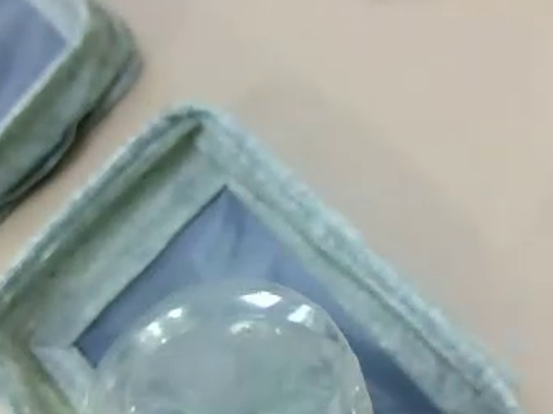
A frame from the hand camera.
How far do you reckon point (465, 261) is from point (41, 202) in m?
around 0.31 m
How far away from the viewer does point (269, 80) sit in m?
around 0.42 m
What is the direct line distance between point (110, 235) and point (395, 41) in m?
around 0.24 m
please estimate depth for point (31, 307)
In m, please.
around 0.39 m
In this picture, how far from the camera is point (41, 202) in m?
around 0.44 m
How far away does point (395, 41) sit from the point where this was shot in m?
around 0.41 m
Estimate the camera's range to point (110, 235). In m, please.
around 0.40 m
